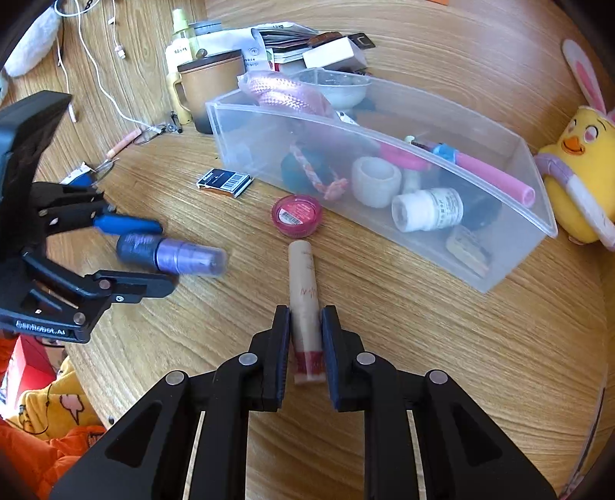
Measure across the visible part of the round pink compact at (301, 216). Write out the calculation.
True span ≈ 3.5 cm
Endpoints: (271, 216), (321, 216)
Apparent span = 321 - 271 = 50 px
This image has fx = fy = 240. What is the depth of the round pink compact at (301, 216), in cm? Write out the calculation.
Depth = focal length × true span / apparent span = 240 × 3.5 / 50 = 16.8 cm
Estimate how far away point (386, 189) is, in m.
0.129
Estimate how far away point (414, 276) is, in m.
0.142
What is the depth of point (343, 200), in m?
0.161
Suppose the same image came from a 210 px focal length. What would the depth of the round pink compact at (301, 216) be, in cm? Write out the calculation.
Depth = focal length × true span / apparent span = 210 × 3.5 / 50 = 14.7 cm
